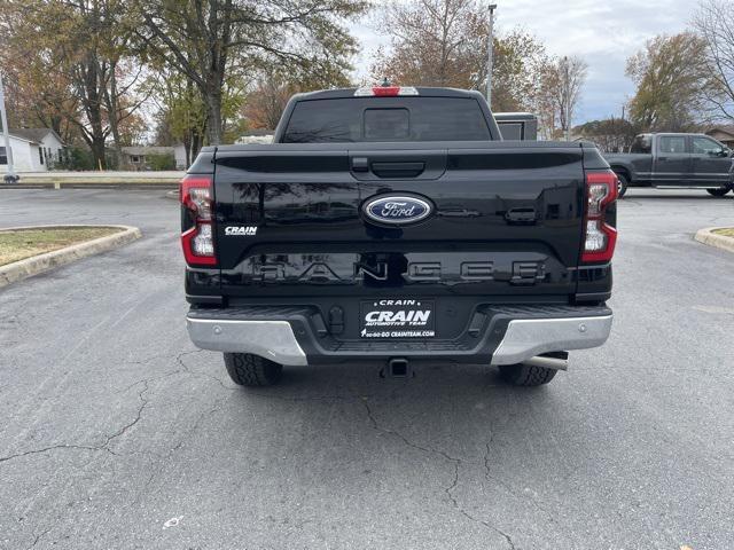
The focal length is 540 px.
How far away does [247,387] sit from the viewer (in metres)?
3.86

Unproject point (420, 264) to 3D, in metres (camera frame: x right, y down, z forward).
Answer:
(0.27, -0.06, 2.78)

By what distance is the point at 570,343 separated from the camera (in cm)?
267

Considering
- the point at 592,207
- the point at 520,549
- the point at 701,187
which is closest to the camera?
the point at 520,549

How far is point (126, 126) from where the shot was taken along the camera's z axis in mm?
59531

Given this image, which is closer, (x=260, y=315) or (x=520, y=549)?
(x=520, y=549)

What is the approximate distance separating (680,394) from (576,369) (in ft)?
2.34

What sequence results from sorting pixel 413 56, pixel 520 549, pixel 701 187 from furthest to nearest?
1. pixel 413 56
2. pixel 701 187
3. pixel 520 549

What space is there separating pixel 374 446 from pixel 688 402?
2163 mm

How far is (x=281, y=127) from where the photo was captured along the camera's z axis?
14.3ft

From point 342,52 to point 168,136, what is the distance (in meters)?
62.2

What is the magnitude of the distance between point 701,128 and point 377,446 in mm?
54442

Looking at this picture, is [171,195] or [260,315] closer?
[260,315]

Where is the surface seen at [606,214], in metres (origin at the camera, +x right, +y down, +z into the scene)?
(1.21, -0.30, 2.72)

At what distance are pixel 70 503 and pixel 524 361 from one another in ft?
7.67

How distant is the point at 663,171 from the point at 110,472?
18974mm

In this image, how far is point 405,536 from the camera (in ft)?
7.73

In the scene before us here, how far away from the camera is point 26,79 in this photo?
19.0 meters

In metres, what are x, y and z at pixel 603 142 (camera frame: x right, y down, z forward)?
(19.49, -10.90, 44.41)

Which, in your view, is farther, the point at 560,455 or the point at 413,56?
the point at 413,56

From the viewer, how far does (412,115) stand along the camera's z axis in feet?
13.9

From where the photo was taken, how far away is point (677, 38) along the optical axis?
57.2 metres

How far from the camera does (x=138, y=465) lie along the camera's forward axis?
2.90 metres
